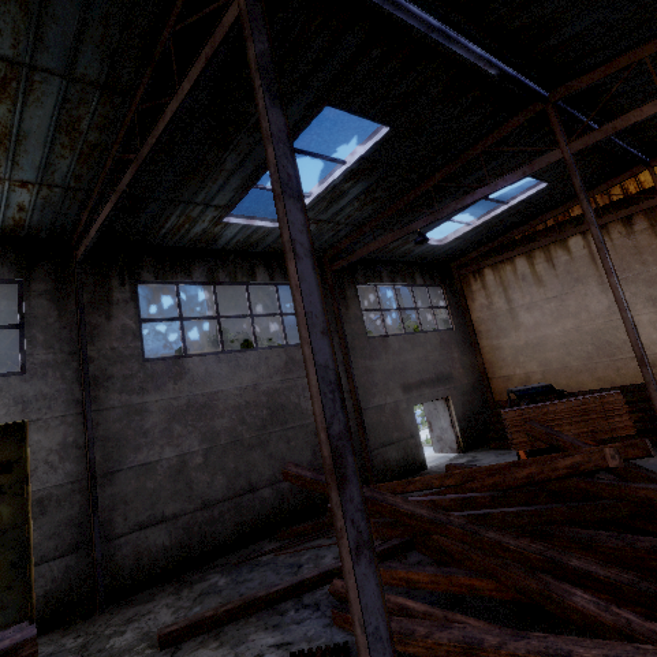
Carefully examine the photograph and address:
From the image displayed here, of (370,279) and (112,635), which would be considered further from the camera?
(370,279)

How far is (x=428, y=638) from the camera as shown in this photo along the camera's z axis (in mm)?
5499

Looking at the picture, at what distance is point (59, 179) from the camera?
7783 mm

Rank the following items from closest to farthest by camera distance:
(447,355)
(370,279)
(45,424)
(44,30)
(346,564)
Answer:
(346,564)
(44,30)
(45,424)
(370,279)
(447,355)

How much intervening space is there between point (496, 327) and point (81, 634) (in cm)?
1724

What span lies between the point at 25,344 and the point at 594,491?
35.5 ft

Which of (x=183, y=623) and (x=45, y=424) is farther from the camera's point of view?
(x=45, y=424)

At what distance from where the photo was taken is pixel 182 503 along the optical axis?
34.2 ft

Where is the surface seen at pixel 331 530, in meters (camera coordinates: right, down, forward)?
(0.01, 4.93, 11.42)

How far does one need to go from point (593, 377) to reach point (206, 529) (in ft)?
47.2

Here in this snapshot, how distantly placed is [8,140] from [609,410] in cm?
1359

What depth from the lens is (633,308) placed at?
15.9m

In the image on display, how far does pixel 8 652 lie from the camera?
3544mm

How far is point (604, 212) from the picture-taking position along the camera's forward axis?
16195 mm

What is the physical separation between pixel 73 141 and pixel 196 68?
11.5ft

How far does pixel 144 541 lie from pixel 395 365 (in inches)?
390

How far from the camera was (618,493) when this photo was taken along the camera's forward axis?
6.95 metres

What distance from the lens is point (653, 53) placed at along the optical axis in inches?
323

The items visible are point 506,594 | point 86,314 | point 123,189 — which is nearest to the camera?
point 506,594

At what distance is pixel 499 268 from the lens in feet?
63.0

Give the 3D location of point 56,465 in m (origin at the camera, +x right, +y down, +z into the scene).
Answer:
(-5.60, 2.75, 8.90)

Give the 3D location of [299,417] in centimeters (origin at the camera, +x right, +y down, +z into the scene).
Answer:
(-90, 254, 1316)
